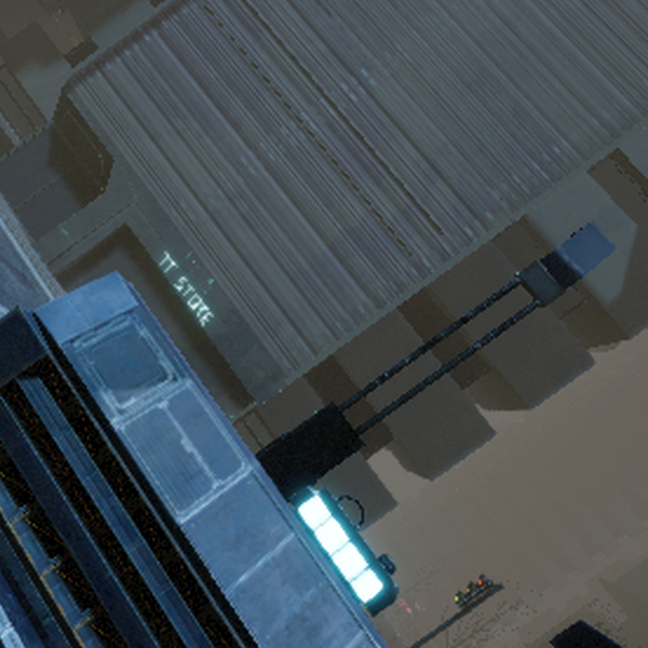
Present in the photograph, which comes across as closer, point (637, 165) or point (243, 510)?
point (243, 510)

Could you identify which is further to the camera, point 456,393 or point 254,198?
point 456,393

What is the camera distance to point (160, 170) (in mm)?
17353

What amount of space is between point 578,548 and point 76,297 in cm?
8162

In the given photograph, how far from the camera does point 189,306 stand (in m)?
17.0

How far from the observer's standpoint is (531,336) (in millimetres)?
20482

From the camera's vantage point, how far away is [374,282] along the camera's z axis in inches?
683

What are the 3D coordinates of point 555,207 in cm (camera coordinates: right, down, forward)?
(567, -308, 2092)

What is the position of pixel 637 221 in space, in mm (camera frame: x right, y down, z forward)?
(7776, -2748, 21525)

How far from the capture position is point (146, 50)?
1769cm

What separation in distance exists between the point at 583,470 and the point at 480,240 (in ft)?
229

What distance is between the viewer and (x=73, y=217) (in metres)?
17.1

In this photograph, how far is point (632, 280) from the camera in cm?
2081

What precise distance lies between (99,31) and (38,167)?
544 centimetres

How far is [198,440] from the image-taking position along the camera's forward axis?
21.8 feet

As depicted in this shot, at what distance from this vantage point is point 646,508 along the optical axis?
3274 inches

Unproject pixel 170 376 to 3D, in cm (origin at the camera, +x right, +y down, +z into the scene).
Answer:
(-143, 47, 678)

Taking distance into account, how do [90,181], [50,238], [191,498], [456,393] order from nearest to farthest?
1. [191,498]
2. [50,238]
3. [90,181]
4. [456,393]

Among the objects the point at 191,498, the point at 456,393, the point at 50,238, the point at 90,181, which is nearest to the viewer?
the point at 191,498

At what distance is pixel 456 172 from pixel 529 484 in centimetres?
6868

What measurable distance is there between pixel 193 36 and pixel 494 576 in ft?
242

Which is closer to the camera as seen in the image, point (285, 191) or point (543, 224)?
point (285, 191)

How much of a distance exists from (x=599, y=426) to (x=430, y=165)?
231 ft
